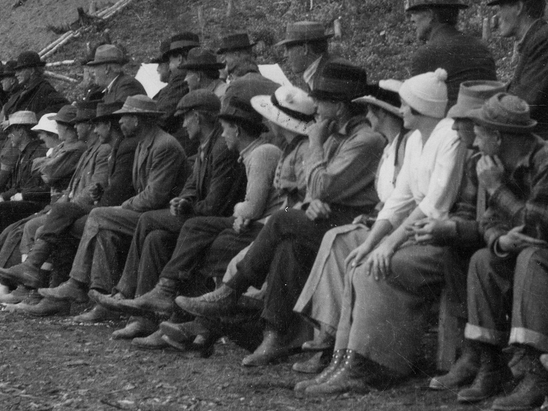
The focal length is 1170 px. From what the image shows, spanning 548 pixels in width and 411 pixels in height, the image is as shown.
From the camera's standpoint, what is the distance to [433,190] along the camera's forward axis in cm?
653

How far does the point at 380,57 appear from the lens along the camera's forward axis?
2225 cm

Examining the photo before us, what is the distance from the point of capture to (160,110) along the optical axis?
10462mm

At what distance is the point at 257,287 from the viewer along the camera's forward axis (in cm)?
782

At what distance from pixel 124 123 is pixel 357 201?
3033 millimetres

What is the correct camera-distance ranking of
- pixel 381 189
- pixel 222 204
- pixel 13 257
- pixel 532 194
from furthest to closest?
pixel 13 257 > pixel 222 204 > pixel 381 189 > pixel 532 194

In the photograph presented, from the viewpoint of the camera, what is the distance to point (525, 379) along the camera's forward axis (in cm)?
581

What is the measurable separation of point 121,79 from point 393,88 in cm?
462

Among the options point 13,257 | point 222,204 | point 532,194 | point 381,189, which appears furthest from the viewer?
point 13,257

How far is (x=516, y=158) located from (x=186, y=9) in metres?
23.7

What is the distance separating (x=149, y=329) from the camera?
861 cm

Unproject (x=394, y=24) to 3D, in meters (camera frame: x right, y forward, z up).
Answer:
(2.54, 24.43, 3.80)

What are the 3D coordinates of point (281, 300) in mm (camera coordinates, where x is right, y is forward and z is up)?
(48, 7341, -592)

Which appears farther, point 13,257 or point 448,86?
point 13,257

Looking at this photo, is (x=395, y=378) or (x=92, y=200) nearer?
(x=395, y=378)

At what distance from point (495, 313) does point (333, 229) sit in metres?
1.49

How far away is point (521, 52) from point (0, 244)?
18.8 feet

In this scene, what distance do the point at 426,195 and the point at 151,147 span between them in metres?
3.46

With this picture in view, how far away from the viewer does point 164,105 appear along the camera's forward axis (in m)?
10.8

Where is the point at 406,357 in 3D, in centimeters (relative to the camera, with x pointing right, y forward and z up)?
(75, 659, -86)

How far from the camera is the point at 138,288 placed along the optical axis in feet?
28.6

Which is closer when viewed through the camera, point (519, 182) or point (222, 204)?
point (519, 182)

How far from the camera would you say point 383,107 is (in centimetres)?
738
